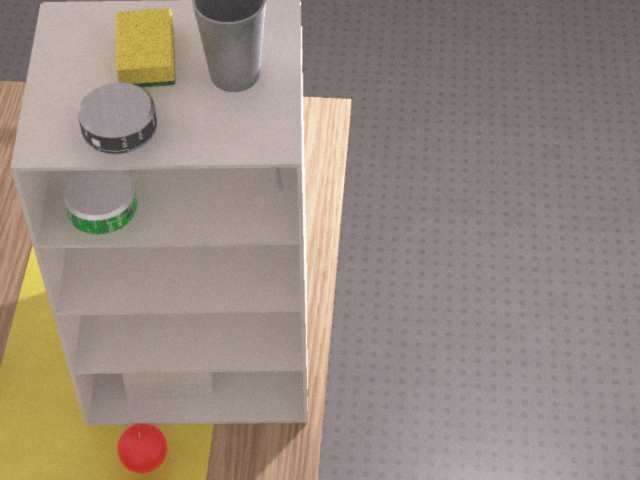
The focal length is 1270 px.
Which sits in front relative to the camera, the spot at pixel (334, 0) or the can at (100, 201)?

can at (100, 201)

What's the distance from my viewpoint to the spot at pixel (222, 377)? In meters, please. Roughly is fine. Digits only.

1.9

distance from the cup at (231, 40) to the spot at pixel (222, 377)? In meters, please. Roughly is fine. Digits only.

0.6

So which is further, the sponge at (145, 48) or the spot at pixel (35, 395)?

spot at pixel (35, 395)

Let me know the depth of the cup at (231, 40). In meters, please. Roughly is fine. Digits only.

1.4

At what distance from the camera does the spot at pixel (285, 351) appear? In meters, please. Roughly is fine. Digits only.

1.7

